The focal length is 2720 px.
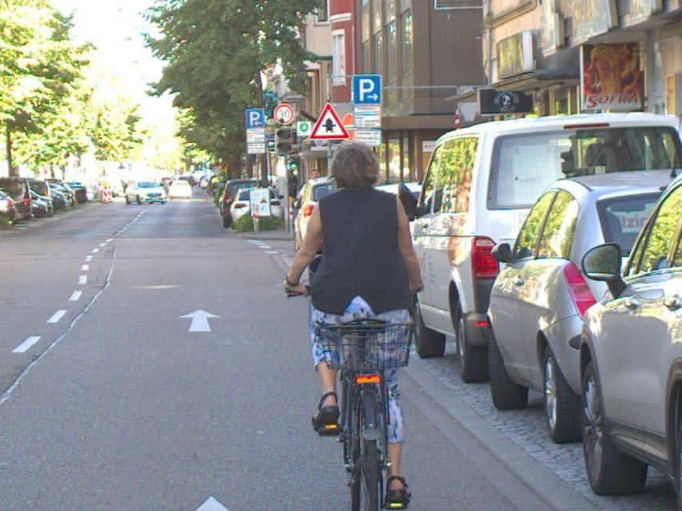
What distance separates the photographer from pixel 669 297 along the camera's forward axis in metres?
11.5

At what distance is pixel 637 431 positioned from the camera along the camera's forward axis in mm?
12677

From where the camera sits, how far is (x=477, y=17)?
250 ft

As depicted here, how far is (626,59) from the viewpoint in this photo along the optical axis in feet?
124

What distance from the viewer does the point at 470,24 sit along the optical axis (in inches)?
3002

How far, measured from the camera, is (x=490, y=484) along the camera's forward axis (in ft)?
45.4

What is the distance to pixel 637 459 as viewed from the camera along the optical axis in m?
12.7

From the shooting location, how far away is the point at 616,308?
12.9m

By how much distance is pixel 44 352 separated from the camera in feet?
77.3
